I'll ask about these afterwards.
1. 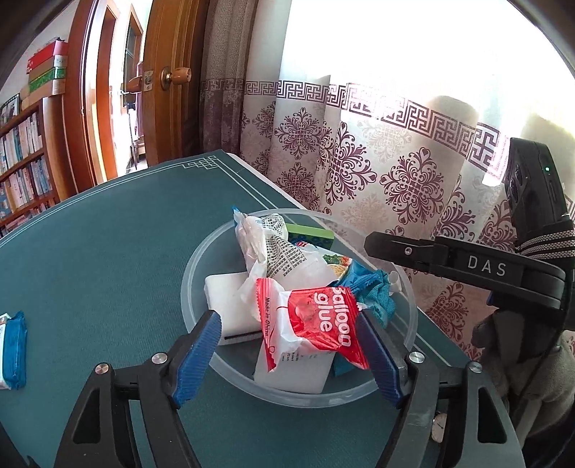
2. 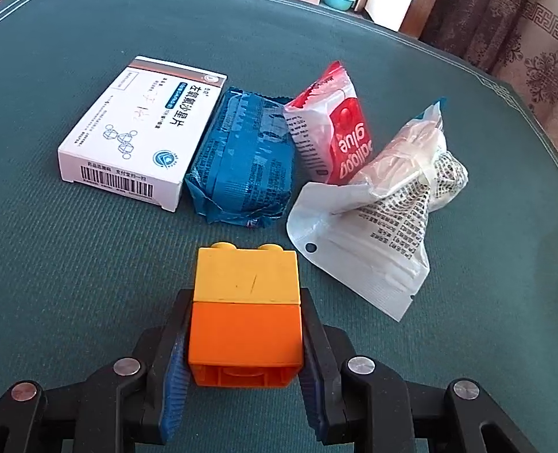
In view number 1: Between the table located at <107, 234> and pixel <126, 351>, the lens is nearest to pixel <126, 351>.
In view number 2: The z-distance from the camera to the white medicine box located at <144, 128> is 160 mm.
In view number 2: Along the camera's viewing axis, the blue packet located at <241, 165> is 160 mm out.
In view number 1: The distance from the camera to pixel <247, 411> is 128 mm.
